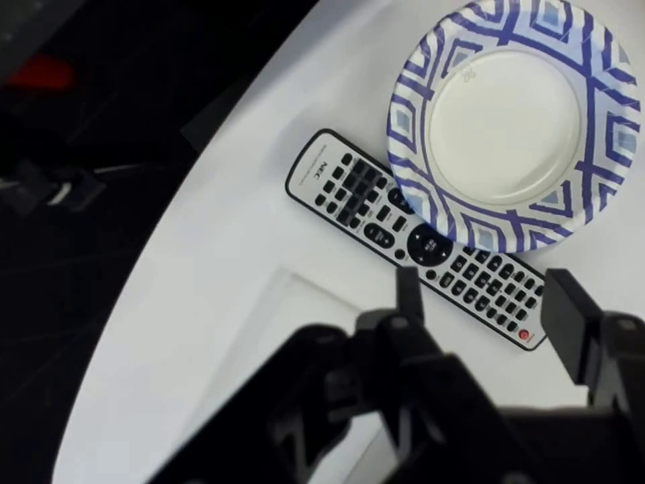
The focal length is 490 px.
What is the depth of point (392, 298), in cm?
34.9
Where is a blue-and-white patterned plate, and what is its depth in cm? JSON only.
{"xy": [504, 127], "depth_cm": 32.0}
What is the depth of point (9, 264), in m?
1.106
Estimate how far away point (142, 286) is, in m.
0.345
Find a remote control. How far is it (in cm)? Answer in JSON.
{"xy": [422, 243], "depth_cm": 31.9}
